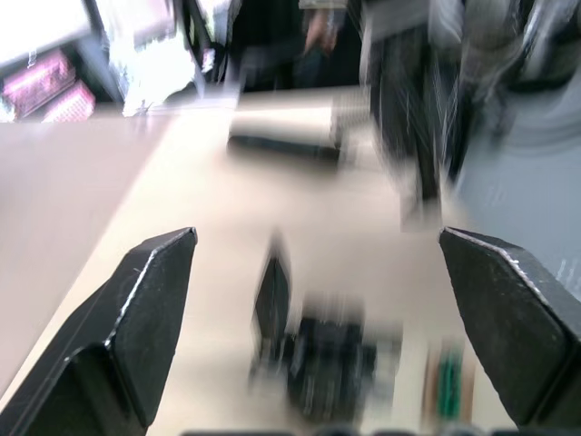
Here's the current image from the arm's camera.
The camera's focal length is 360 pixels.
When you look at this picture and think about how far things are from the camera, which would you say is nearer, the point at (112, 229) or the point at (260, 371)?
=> The point at (260, 371).
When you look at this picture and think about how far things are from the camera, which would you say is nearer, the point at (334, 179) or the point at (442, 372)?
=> The point at (442, 372).
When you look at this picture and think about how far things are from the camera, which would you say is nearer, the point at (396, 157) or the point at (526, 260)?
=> The point at (526, 260).
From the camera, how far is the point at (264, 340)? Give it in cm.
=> ~18.8 cm.
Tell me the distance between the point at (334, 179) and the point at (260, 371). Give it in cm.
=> ~27.0 cm.
